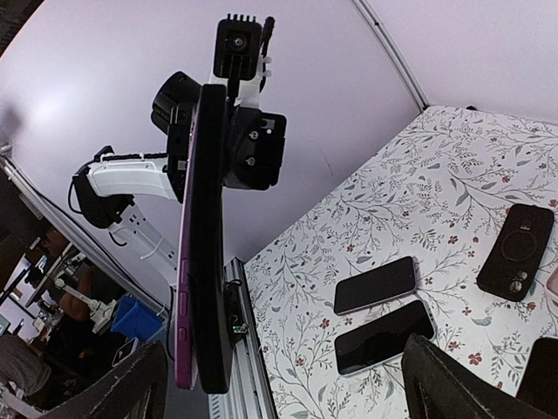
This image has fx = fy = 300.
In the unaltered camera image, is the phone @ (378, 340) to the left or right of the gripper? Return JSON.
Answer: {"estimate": "right"}
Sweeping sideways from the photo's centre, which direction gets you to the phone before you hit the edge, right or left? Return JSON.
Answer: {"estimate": "right"}
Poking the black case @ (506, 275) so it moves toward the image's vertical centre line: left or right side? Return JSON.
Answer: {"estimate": "right"}
